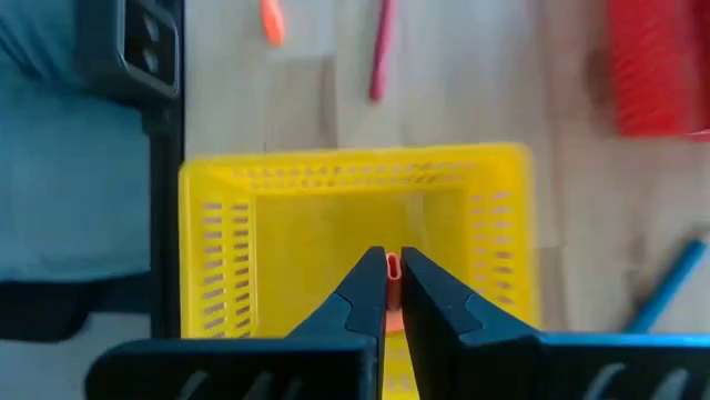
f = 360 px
Is distance camera to the surface at (326, 257) smaller than 40 centimetres? Return a boolean.
True
checking depth order, the surface at (379, 175) or the surface at (64, 311) nearer the camera?
The surface at (379, 175) is in front.
The yellow bin near (222, 267) and the surface at (403, 117): which of them is farther from the lens?
That would be the surface at (403, 117).
I'd like the distance from the camera to the surface at (367, 162).
It's roughly 15.9 centimetres from the lens.
